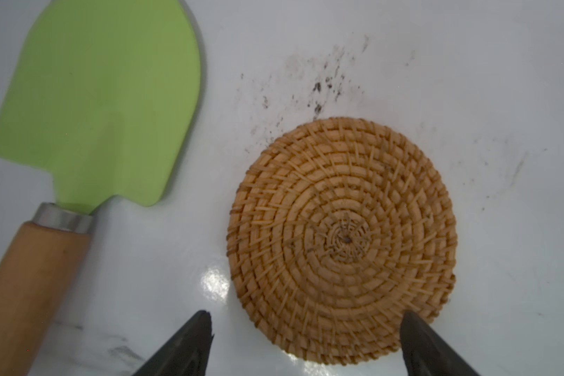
[request] How wide does the hand have to open to take the tan rattan coaster?
[reply] Around 0.107m across.
